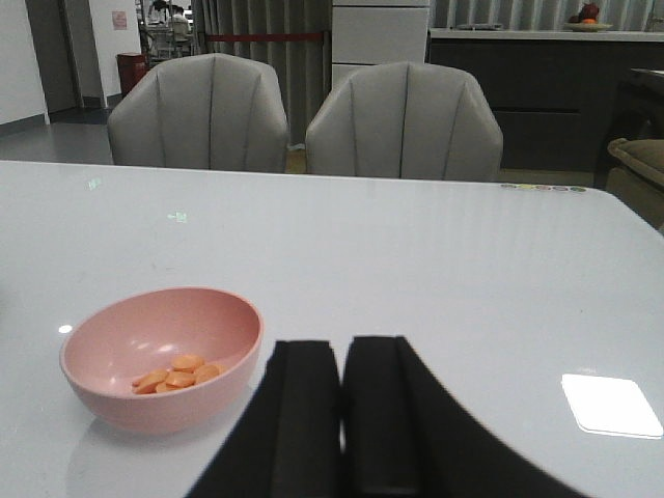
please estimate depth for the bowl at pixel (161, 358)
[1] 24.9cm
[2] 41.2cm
2

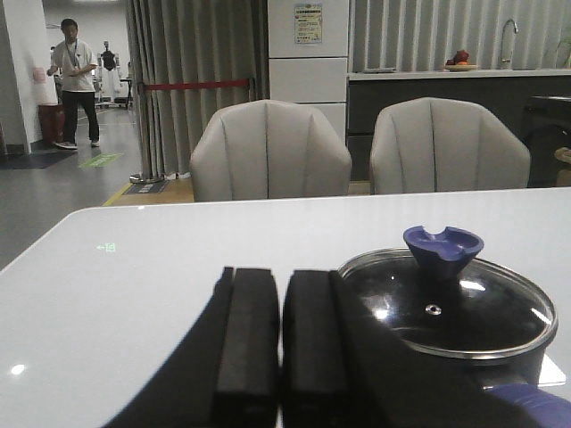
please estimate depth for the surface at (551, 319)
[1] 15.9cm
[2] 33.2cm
2

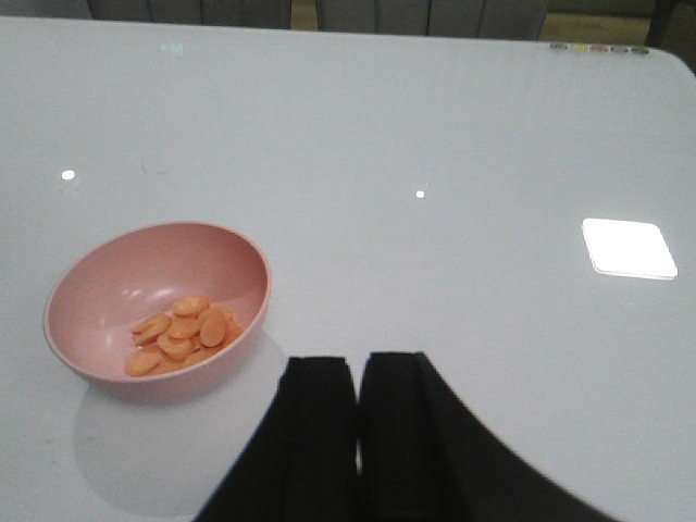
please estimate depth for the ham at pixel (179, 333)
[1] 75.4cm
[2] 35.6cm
2

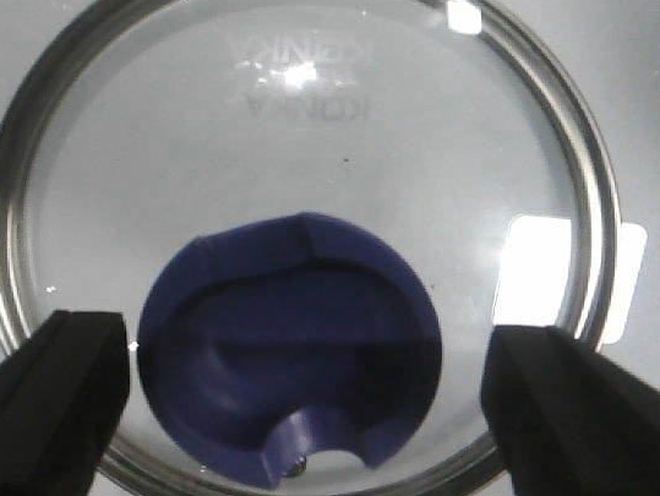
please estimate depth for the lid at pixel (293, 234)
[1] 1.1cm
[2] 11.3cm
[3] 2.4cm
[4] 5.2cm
2

